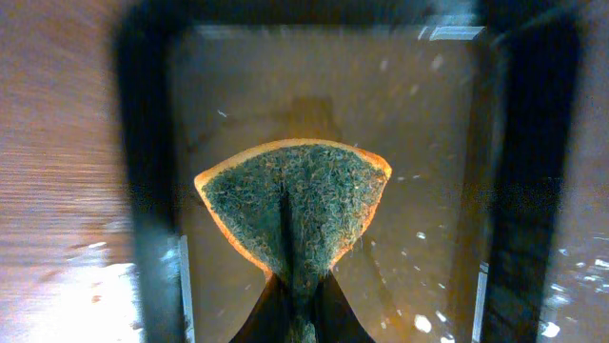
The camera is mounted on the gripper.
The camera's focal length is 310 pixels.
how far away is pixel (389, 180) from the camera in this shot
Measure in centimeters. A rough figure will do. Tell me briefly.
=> Somewhere near 17cm.
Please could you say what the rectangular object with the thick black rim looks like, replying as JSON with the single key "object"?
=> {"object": "tray"}
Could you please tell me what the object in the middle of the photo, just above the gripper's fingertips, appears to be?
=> It appears to be a dark green sponge with an orange edge.
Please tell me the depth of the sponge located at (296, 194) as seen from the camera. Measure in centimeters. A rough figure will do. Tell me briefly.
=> I'd estimate 8cm.
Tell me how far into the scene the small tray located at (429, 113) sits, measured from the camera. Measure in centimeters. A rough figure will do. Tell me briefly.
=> The camera is 16cm from the small tray located at (429, 113).
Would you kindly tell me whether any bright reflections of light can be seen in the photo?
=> Yes, bright reflections of light can be seen in the lower part of the photo.
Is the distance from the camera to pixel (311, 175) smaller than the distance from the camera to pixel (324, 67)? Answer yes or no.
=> Yes.
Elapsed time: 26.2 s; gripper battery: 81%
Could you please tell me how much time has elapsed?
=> The elapsed time is 26.2 s.
